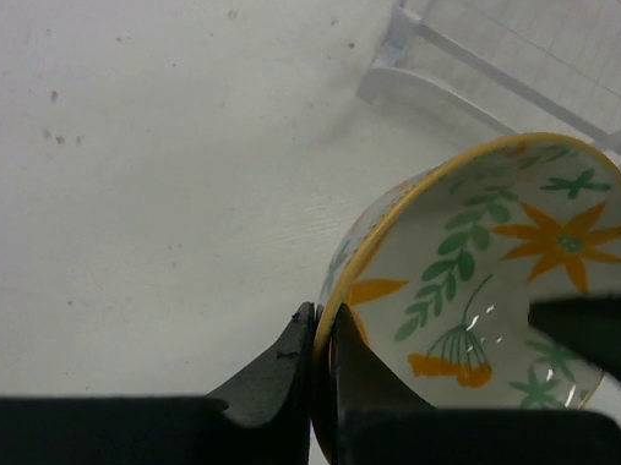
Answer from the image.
depth check: the surface at (412, 250) beyond the surface at (244, 190)?
Answer: No
Is the surface at (426, 381) nearer to the point the photo was taken from than the surface at (263, 96)?
Answer: Yes
How far is the flower bowl seen at (500, 278) from where the picture was taken? [meters]
Answer: 0.170
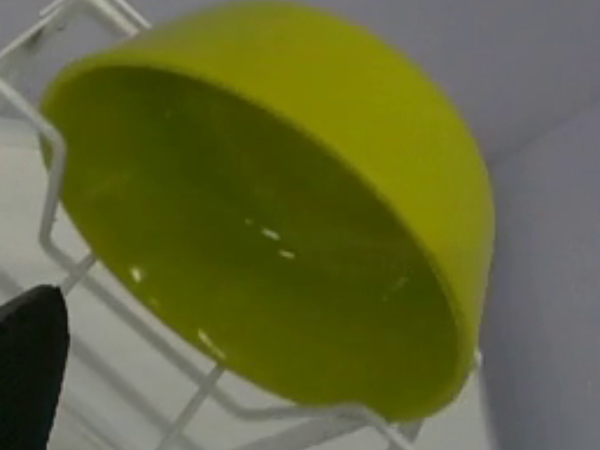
depth check: the yellow-green bowl seen at (281, 192) beyond the surface at (465, 294)?
Answer: Yes
Is the surface at (290, 304) nearer to the point the photo was taken from than the surface at (178, 374)?
Answer: Yes
How far is the surface at (416, 278) from where the picture was taken? [meters]
Answer: 0.231
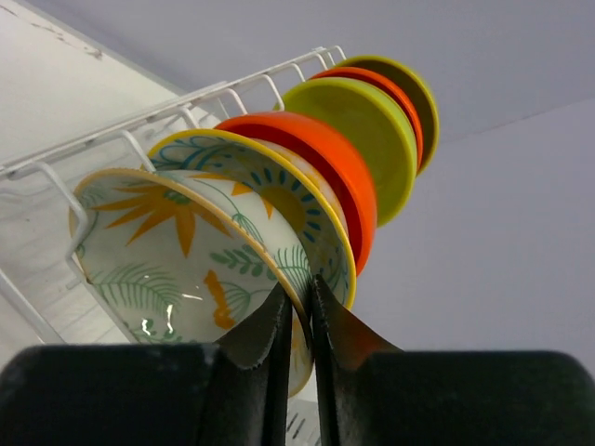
depth check: the surface at (81, 233) beyond the bowl seen at (178, 269)?
Answer: No
Is the surface at (462, 285) nearer to the point the photo was taken from than the surface at (50, 217)?
Answer: No
How far is the surface at (506, 184) from where the picture was taken? [meters]
Answer: 0.567
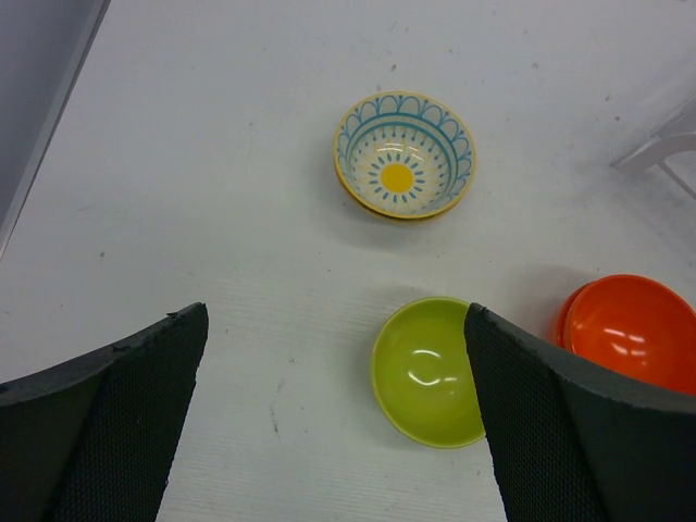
Is the table seen at (163, 163) nearer to the point the photo was taken from than the surface at (517, 488)?
Answer: No
How far is the surface at (474, 61) from where the picture was taken? [meters]
Answer: 0.469
